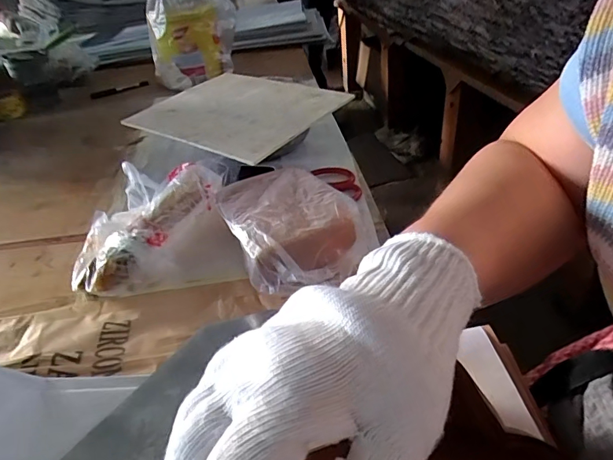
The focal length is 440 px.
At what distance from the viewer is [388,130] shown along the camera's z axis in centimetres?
226.1

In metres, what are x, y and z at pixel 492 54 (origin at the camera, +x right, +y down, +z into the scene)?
(0.501, -0.473, 1.215)

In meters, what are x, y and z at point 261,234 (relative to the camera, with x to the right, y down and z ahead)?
(-0.045, 0.005, 0.442)

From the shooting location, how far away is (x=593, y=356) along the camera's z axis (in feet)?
1.047

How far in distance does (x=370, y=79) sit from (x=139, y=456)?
2.223 metres

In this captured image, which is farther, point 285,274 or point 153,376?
point 285,274

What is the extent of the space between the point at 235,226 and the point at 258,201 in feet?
0.162

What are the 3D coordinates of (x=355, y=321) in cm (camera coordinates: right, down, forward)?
(1.9, 3.5, 17.3)

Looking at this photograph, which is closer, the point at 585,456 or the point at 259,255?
the point at 585,456

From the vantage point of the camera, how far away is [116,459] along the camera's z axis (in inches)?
11.44

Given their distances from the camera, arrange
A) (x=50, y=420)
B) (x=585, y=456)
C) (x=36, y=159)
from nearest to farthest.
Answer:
(x=585, y=456) < (x=50, y=420) < (x=36, y=159)

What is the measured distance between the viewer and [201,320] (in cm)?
43.3

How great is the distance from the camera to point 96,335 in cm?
41.8

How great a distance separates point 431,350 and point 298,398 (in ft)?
0.181

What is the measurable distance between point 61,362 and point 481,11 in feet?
4.521

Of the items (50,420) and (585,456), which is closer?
(585,456)

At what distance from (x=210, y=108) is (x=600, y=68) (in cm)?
56.3

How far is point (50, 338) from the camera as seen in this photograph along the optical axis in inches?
16.54

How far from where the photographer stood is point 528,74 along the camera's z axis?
1.105 metres

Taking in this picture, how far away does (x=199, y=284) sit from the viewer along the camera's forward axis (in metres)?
0.480

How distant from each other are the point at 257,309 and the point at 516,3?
1.136m

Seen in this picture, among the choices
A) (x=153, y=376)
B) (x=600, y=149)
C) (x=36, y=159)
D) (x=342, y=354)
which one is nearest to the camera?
(x=342, y=354)

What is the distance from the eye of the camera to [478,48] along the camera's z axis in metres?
1.270
